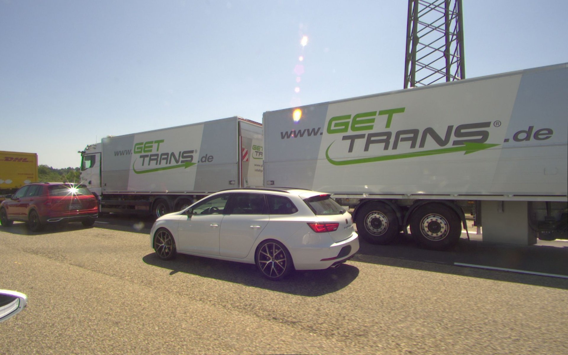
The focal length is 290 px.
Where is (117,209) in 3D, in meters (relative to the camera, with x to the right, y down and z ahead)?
(-7.45, 1.16, 12.98)

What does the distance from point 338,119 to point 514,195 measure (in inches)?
163

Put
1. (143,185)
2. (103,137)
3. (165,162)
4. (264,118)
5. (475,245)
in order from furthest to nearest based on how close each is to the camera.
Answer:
(103,137) > (143,185) > (165,162) > (264,118) > (475,245)

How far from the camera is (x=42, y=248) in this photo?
7.09 meters

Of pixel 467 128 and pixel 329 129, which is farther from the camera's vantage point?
pixel 329 129

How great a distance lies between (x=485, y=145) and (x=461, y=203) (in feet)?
4.51

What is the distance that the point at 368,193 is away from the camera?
23.8 feet

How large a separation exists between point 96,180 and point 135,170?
10.6ft

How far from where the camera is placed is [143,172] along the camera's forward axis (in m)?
12.0

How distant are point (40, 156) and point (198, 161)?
20984 millimetres

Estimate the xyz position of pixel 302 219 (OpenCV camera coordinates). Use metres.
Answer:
(0.28, 0.54, 4.46)

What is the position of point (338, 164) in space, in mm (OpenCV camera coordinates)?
(1428, -457, 7681)

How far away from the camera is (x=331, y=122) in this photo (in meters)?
7.81

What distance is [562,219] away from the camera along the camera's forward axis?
233 inches

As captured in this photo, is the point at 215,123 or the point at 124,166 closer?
the point at 215,123

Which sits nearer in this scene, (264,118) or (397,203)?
(397,203)

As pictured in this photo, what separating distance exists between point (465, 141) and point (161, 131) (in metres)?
10.1

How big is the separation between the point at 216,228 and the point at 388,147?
4450 millimetres

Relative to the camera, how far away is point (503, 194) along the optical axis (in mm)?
5865

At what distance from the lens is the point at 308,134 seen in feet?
26.6

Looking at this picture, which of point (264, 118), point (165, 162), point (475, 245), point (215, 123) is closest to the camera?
point (475, 245)

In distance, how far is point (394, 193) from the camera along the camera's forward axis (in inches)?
273

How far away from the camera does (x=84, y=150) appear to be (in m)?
14.6
